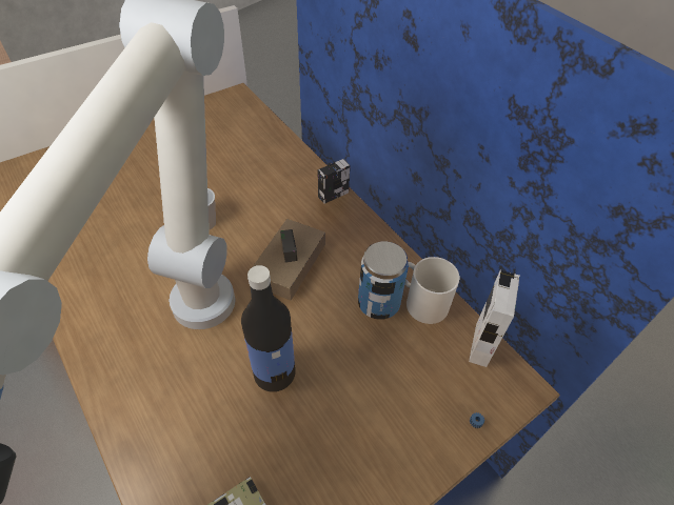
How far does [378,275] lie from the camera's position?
90.3 centimetres

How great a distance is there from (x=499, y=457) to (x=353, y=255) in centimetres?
100.6

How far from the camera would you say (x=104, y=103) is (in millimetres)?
587

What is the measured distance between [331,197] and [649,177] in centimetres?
66.2

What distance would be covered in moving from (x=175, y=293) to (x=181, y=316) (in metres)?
0.057

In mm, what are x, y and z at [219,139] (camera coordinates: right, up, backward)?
(-312, 301, -1361)

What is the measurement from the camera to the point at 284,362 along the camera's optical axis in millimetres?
847

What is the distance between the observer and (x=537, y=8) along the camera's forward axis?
0.847 m

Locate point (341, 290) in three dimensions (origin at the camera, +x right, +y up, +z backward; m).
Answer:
(0.010, -0.080, -1.056)

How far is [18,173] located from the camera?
4.130 ft

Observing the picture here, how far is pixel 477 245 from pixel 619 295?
37.5cm

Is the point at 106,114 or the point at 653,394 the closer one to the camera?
the point at 106,114

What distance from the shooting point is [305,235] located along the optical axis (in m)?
1.094

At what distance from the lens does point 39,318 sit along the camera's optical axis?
50.7 centimetres

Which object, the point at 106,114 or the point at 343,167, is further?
the point at 343,167

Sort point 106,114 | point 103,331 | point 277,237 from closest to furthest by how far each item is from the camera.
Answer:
point 106,114
point 103,331
point 277,237

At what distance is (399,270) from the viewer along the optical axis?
0.905 metres
